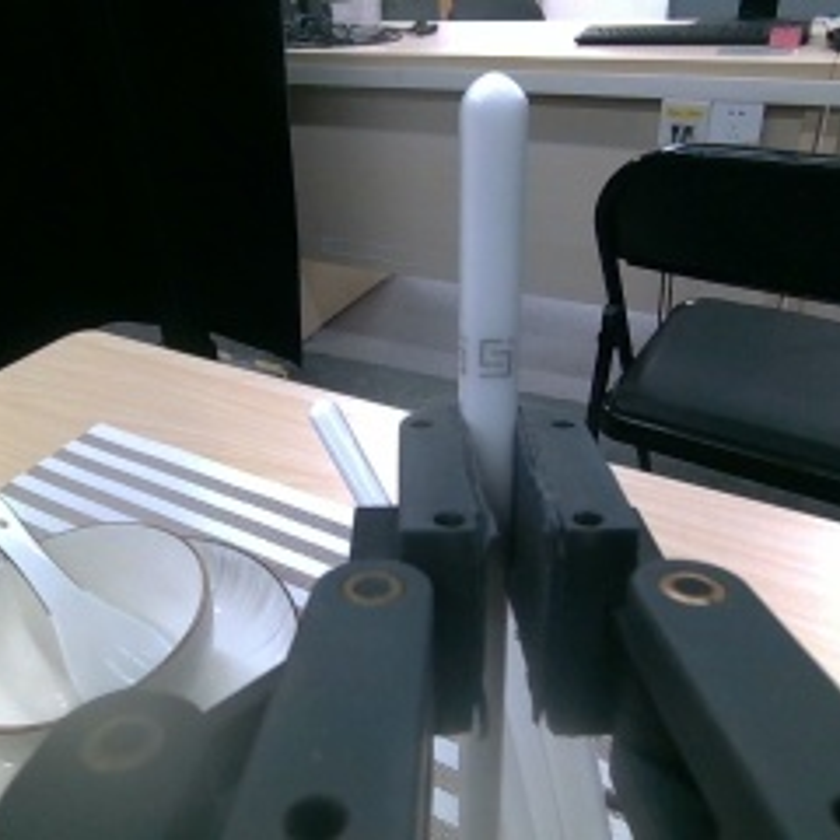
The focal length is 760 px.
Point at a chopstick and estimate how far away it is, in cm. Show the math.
Location: (491, 264)
Opposite edges: (493, 75), (493, 502)
Apparent size = 502 − 75 = 427 px
Actual size ≈ 5.4 cm
Depth = focal length × actual size / apparent size = 760 × 5.4 / 427 = 9.6 cm
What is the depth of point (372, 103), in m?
1.67
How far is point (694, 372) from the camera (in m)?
1.02
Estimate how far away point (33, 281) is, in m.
1.62
